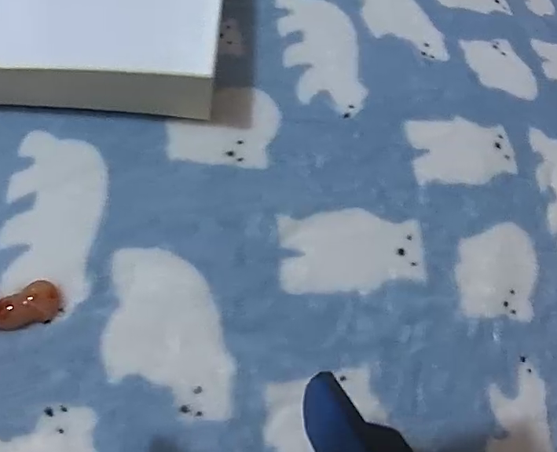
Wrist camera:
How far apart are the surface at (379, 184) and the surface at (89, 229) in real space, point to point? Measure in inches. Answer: Roughly 5.8 inches.
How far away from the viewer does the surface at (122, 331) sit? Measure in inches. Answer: 7.6 inches from the camera.
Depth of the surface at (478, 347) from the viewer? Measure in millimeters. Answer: Its depth is about 223 millimeters.
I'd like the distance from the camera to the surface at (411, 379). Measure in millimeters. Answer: Roughly 211 millimeters from the viewpoint.
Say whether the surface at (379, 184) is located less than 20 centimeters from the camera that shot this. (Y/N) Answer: N
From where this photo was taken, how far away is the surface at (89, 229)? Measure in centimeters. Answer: That's 20.9 centimeters.
